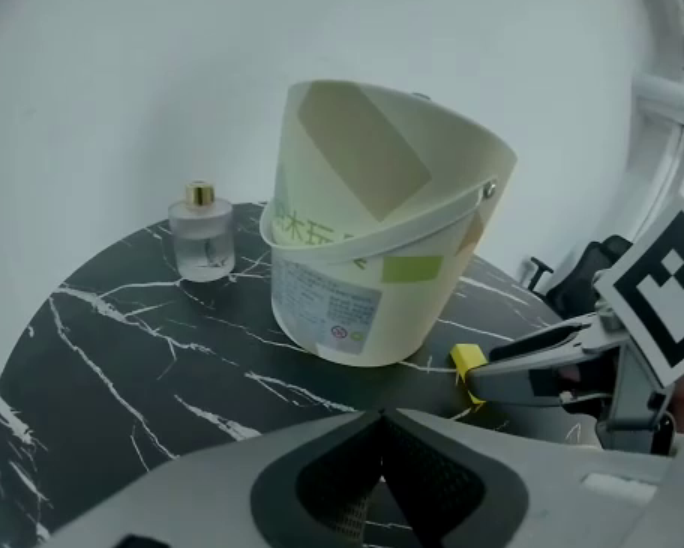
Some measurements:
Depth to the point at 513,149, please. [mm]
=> around 659 millimetres
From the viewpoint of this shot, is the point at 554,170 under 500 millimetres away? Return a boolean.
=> false
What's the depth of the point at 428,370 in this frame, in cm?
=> around 18.8 centimetres
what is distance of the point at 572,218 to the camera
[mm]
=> around 935 millimetres
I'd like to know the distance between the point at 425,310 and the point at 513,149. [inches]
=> around 36.2 inches
